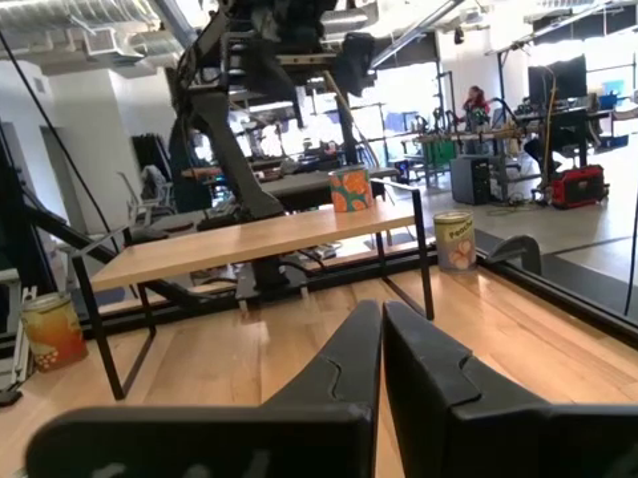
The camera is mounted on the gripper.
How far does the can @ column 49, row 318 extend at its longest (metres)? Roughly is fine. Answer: 0.11 m
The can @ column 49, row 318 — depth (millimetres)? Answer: 605 mm
